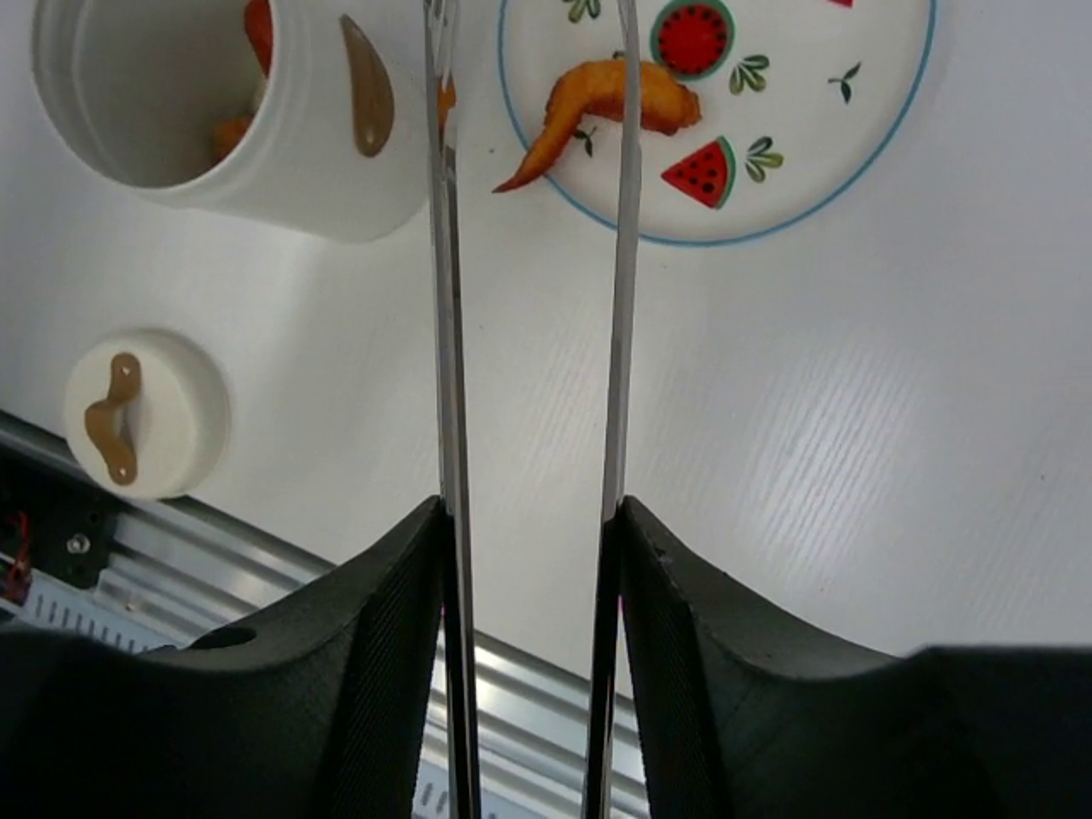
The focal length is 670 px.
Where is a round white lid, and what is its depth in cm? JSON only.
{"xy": [145, 396], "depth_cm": 40.4}
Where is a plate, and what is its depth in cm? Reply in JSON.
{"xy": [806, 84], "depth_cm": 32.6}
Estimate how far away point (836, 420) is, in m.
0.351
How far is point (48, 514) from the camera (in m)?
0.444
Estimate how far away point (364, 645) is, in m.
0.076
